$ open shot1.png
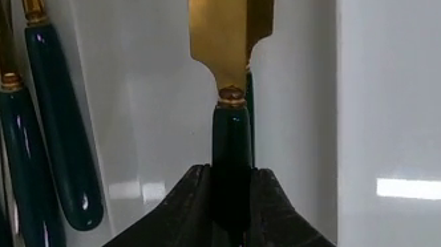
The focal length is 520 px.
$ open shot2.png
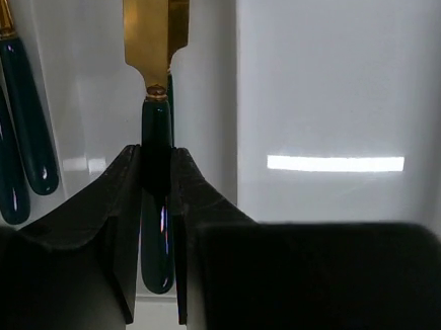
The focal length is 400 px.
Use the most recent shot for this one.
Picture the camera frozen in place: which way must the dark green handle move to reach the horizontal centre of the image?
right
